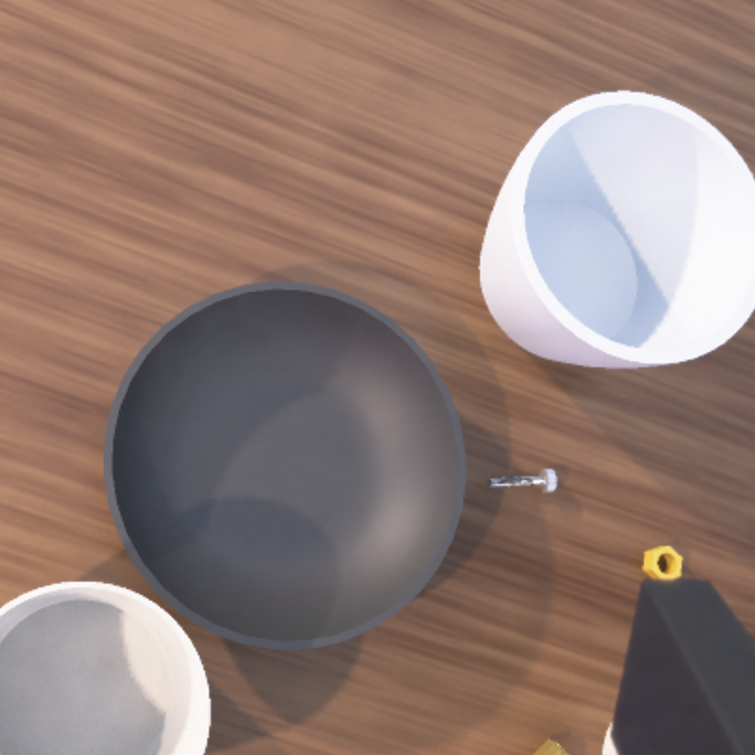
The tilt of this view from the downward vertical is 20 degrees.
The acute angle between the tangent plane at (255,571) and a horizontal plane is 25 degrees.
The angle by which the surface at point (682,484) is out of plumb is 90 degrees.
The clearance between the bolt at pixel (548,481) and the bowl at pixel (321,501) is 28 mm.
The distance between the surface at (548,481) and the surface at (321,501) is 93 mm.
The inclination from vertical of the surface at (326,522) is 90 degrees.
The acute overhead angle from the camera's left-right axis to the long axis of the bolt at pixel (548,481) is 3 degrees.
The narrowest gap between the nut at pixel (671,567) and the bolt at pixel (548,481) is 48 mm.
